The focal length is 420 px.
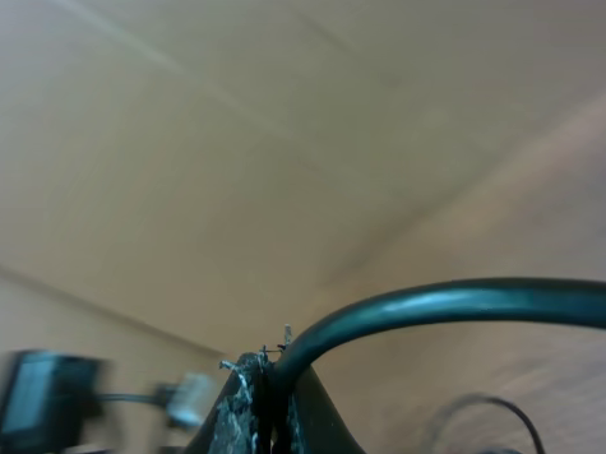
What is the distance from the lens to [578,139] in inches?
18.27

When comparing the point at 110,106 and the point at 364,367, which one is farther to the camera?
the point at 364,367

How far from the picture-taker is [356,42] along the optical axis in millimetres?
442

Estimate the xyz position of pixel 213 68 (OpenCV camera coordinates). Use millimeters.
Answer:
(-106, -188, 483)

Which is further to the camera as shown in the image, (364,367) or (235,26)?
(364,367)

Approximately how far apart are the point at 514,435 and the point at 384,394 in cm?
18.5

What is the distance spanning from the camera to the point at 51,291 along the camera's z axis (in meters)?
0.962

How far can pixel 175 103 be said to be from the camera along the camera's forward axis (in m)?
0.529

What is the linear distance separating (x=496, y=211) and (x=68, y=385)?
1.590 ft

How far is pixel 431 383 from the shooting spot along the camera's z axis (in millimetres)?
490

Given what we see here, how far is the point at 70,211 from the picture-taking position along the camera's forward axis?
2.367ft

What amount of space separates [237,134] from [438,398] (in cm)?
40.6

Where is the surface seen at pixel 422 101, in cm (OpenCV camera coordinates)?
(13.9, -14.7, 48.6)

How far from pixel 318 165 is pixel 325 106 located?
0.092 meters

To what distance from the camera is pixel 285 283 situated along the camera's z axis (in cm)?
78.9

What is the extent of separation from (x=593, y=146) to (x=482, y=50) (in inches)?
6.07

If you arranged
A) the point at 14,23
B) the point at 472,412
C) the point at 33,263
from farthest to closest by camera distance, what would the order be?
the point at 33,263, the point at 14,23, the point at 472,412

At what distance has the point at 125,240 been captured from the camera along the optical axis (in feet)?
2.499

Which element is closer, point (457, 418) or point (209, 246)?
point (457, 418)

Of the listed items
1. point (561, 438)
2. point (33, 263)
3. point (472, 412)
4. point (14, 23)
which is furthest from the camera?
point (33, 263)

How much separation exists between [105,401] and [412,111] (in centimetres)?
43.2

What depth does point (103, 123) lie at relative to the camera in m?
0.566

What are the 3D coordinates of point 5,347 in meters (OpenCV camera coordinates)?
(-0.651, 0.264, 0.869)
